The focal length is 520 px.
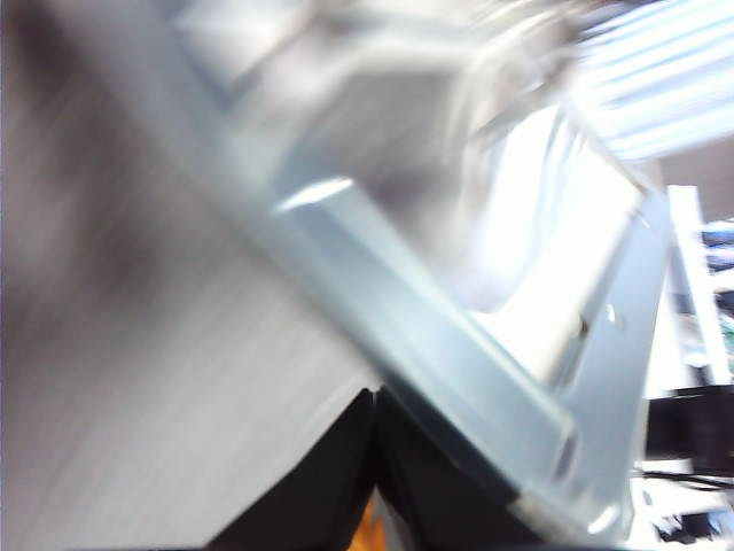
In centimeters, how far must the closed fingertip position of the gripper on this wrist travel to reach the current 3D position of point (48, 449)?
8.8

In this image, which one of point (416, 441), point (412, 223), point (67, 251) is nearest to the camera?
point (416, 441)

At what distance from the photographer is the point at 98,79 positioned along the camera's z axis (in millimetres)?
165

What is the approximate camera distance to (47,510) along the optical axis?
0.435ft

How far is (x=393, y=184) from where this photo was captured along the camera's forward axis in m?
0.287

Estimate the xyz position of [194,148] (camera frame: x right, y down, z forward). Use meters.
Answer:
(-0.066, -0.046, 0.190)

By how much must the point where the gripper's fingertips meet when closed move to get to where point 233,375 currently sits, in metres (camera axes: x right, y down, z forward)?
(-0.051, 0.006, 0.061)

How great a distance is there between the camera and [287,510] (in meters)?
0.081

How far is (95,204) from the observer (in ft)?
0.514

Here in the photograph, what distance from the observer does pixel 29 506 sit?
0.129 metres

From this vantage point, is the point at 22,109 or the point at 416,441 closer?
the point at 416,441

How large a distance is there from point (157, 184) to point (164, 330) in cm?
4.9

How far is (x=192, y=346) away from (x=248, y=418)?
3.4cm

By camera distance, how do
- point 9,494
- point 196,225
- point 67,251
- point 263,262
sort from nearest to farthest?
point 9,494
point 67,251
point 196,225
point 263,262

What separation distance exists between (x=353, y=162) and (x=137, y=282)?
0.440 feet

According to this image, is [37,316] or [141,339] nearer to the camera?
[37,316]

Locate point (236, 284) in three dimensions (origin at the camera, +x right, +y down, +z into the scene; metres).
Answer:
(-0.051, 0.003, 0.193)

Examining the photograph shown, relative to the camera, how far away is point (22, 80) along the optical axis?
14.6 centimetres

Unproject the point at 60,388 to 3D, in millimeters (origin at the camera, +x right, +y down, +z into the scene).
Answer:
(-84, 30, 140)

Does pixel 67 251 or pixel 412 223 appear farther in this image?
pixel 412 223

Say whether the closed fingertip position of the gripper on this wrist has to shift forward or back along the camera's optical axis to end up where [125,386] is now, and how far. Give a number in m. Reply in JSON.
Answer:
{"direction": "forward", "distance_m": 0.031}

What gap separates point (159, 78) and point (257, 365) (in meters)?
0.108

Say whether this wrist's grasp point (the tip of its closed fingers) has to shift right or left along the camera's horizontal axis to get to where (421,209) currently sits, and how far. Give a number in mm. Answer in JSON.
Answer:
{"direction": "right", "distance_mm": 25}

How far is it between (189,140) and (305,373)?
0.327ft

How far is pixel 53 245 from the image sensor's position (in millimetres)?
145

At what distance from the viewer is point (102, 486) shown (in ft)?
0.472

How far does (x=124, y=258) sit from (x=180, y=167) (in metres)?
0.041
